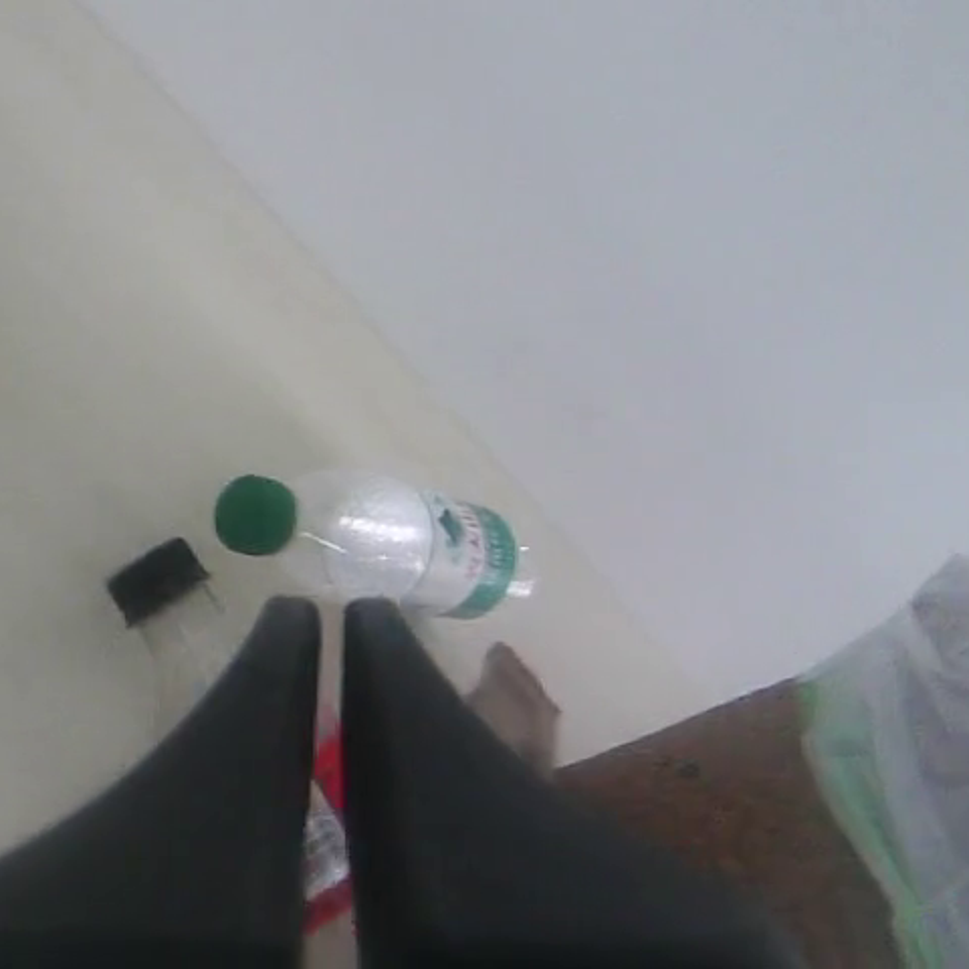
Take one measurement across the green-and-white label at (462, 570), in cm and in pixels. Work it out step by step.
Actual size ≈ 4.8 cm
Endpoints: (455, 617), (474, 506)
Apparent size = √((474 − 455)² + (617 − 506)²) = 113 px
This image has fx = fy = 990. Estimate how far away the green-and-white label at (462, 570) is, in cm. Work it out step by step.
Distance = focal length × actual size / apparent size = 990 × 4.8 / 113 = 42.1 cm
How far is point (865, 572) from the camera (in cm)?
63.0
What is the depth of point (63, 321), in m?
0.40
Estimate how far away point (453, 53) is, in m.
0.50
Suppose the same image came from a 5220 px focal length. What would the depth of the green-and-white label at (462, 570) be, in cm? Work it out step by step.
Distance = focal length × actual size / apparent size = 5220 × 4.8 / 113 = 221.7 cm
